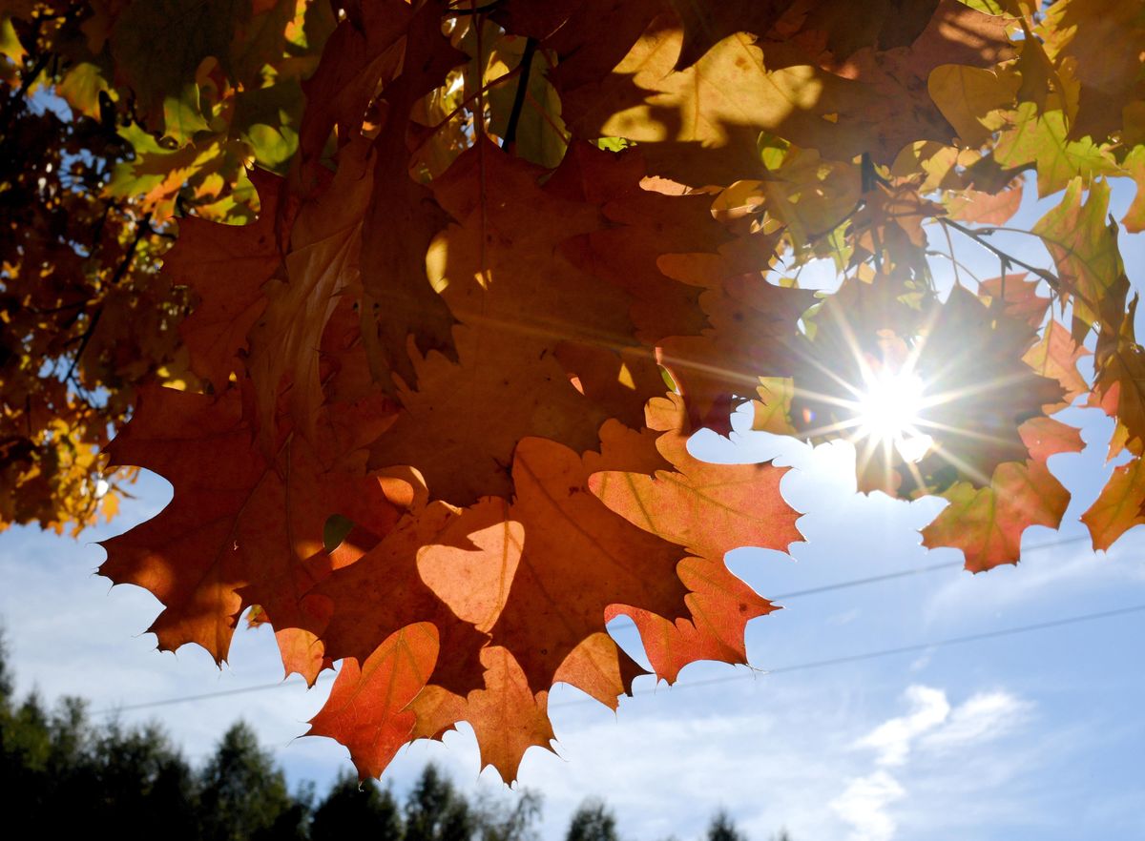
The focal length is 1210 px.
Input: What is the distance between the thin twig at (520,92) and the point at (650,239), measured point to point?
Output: Approximately 2.5 inches.
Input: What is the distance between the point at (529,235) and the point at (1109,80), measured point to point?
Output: Approximately 10.9 inches.
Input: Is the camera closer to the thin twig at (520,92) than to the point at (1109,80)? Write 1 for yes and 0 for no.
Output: 1
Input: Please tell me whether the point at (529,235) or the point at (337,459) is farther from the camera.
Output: The farther one is the point at (337,459).
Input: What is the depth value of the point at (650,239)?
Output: The depth is 14.7 inches.
